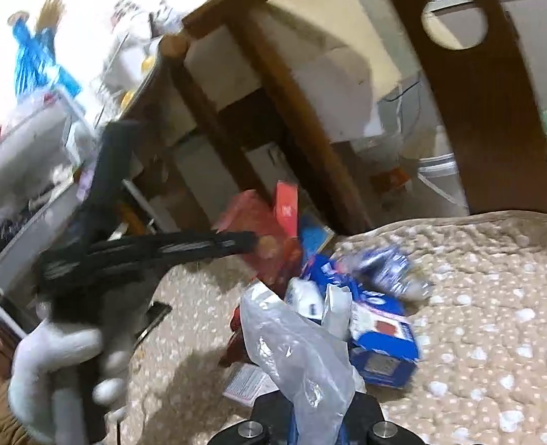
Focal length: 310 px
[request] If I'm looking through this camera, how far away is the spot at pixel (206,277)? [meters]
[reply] 0.578m from the camera.
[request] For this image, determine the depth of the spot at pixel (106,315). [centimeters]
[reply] About 16.7cm.
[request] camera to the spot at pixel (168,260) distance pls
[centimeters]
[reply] Depth: 18.0cm.
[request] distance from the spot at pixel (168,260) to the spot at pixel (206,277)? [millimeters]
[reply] 411mm or so.
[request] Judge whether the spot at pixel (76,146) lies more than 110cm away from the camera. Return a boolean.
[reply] False
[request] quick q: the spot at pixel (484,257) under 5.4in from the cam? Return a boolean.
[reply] False
